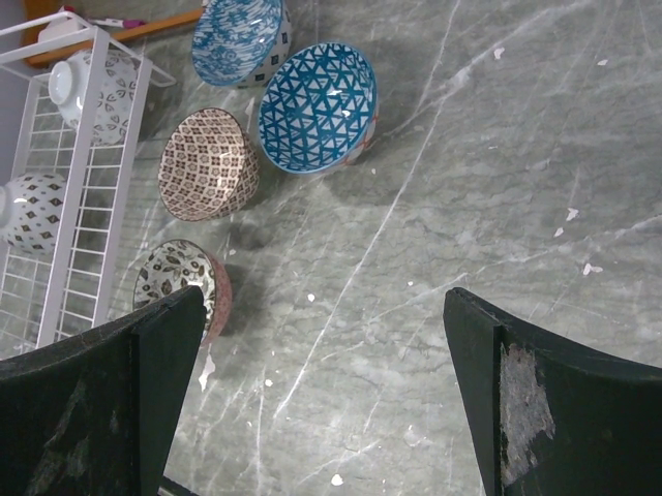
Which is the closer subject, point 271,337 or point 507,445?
point 507,445

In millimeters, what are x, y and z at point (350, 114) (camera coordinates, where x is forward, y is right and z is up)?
(379, 11, 122)

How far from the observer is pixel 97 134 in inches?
18.71

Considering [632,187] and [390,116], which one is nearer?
[632,187]

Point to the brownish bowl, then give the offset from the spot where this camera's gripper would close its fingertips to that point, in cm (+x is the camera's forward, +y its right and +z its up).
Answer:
(207, 163), offset (29.6, -14.1, 10.6)

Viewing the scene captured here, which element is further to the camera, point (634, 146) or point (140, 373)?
point (634, 146)

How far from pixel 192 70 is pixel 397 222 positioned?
0.347 metres

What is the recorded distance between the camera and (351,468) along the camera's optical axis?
1.122 feet

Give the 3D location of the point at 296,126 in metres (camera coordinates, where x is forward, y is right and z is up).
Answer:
(0.392, -0.041, 0.114)

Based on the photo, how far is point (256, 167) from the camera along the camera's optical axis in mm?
390

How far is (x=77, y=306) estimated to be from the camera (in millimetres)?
557

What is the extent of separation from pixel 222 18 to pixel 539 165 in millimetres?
359

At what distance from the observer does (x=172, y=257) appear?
1.381 ft

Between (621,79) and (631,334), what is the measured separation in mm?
180

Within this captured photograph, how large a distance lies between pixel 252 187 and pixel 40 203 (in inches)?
11.85

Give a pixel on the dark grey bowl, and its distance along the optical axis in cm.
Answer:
[176, 271], 43.4 cm

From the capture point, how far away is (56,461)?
6.9cm

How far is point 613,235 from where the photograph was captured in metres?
0.277

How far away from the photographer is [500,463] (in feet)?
0.333

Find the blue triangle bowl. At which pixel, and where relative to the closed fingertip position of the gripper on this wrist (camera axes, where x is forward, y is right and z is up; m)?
(318, 106), offset (0.242, -0.017, 0.150)
